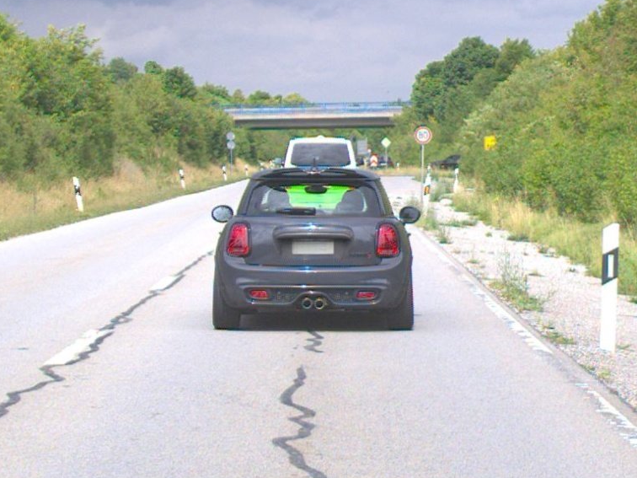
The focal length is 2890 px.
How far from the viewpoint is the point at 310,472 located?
546 inches

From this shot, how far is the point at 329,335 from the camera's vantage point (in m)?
24.3

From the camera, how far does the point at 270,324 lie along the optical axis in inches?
1008

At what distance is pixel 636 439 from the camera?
15446mm

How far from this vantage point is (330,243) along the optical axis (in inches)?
940
